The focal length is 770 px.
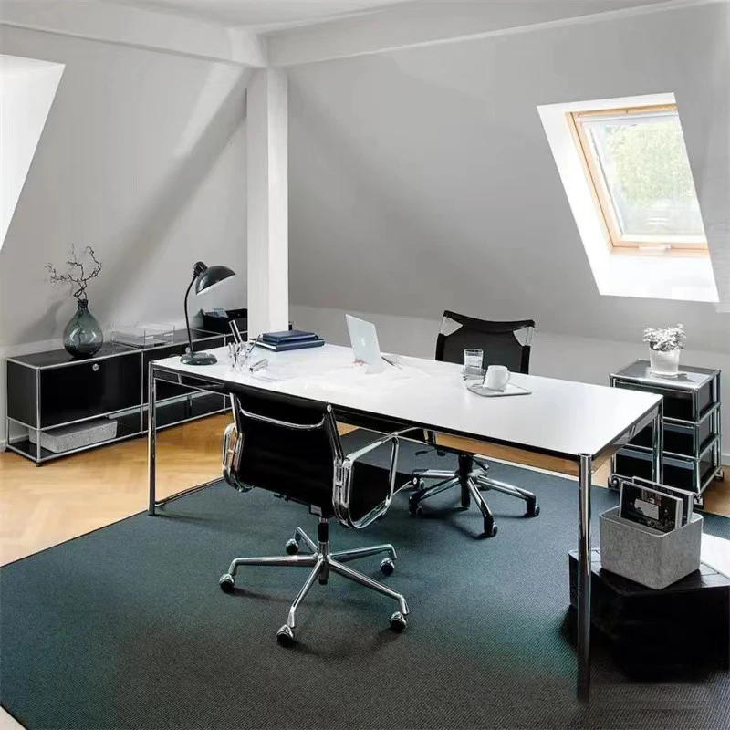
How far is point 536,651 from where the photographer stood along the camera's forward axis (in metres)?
2.80

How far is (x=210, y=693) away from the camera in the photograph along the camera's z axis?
8.32ft

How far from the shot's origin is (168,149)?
4.77 meters

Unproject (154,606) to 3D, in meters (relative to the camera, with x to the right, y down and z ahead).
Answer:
(-0.84, 0.96, 3.08)

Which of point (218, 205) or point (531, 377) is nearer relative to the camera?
point (531, 377)

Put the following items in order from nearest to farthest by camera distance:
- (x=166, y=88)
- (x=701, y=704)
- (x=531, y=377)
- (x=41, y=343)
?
(x=701, y=704)
(x=531, y=377)
(x=166, y=88)
(x=41, y=343)

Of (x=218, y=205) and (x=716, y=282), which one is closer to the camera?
(x=716, y=282)

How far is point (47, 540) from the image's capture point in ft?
12.1

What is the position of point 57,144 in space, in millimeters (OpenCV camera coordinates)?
(-1664, -1191, 4176)

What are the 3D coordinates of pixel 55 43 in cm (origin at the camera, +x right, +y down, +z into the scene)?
(-149, -154, 371)

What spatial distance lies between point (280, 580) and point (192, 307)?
3.35 m

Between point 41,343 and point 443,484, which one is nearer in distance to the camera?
point 443,484

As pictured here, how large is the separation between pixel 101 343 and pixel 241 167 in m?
1.58

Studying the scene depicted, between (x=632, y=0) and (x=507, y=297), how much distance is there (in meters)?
2.49

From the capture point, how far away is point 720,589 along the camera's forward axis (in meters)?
2.72

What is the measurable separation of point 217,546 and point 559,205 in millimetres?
2756

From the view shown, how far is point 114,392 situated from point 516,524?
2.79m

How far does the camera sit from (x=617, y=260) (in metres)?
5.04

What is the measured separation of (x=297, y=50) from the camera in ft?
14.8

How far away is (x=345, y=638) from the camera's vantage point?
2.88 meters

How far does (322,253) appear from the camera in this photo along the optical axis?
6070 millimetres

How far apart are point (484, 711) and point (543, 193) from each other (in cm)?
308

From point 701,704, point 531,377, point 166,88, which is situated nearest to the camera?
point 701,704
